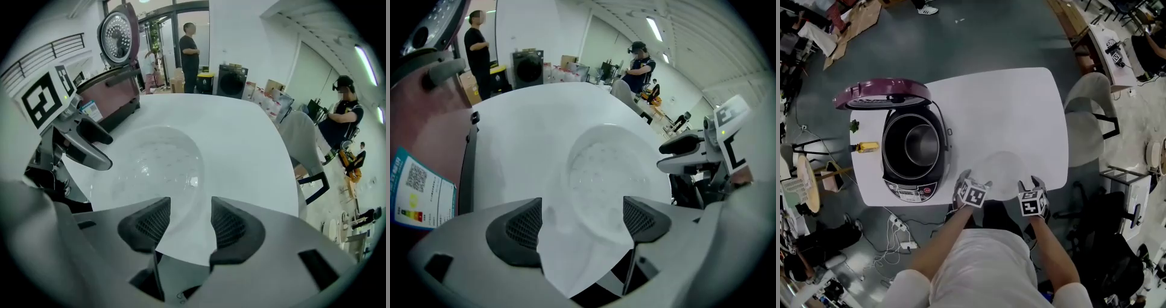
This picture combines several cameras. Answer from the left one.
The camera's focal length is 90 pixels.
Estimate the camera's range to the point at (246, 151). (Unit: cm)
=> Approx. 20.8cm.
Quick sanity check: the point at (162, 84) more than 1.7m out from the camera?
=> Yes.
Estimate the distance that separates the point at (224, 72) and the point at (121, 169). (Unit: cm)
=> Approx. 227.0cm.
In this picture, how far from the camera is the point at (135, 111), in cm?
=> Approx. 35.9cm.
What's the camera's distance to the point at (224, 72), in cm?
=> Approx. 144.9cm.
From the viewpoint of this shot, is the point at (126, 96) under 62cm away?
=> Yes.
